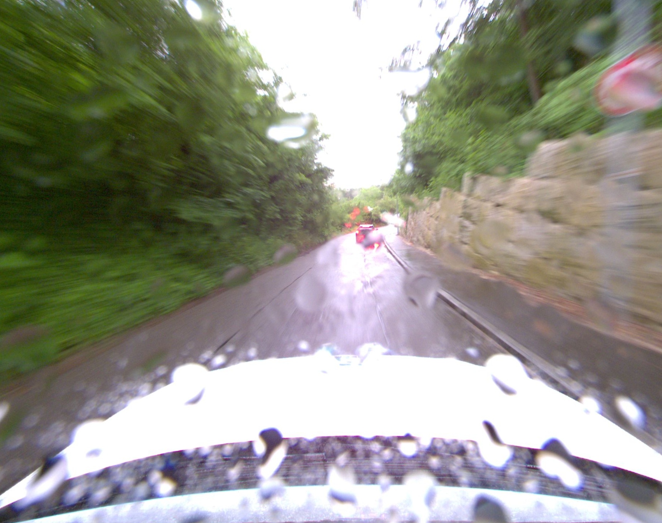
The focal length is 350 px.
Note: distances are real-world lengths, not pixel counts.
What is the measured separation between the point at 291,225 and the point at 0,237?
15.1 metres

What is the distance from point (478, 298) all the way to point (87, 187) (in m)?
7.53

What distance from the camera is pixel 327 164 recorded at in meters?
25.6

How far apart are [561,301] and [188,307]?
6390mm

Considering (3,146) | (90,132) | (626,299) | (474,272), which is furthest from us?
(474,272)

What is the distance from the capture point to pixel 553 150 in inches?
238

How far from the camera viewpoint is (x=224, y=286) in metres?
8.70

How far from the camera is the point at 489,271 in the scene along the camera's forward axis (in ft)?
28.8

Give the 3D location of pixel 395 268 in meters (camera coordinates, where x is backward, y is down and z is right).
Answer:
(-12.25, 0.21, 2.30)

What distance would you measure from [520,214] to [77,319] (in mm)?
7858

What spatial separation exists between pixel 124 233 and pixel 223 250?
10.5 feet

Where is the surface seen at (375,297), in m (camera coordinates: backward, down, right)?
(-7.54, 0.73, 0.98)

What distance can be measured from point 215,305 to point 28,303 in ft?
9.74

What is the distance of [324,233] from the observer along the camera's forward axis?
2980 centimetres

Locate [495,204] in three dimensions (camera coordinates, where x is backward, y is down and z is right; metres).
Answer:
(-8.62, -1.44, 4.21)

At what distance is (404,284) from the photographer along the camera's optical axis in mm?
8976

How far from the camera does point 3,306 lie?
4.05 m

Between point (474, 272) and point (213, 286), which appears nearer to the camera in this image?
point (213, 286)

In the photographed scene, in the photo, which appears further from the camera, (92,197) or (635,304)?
(92,197)

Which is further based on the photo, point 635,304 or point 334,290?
point 334,290

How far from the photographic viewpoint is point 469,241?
33.8 ft

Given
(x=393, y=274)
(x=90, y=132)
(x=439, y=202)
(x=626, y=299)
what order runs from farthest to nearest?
(x=439, y=202)
(x=393, y=274)
(x=90, y=132)
(x=626, y=299)

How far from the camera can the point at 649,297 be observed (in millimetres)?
4083
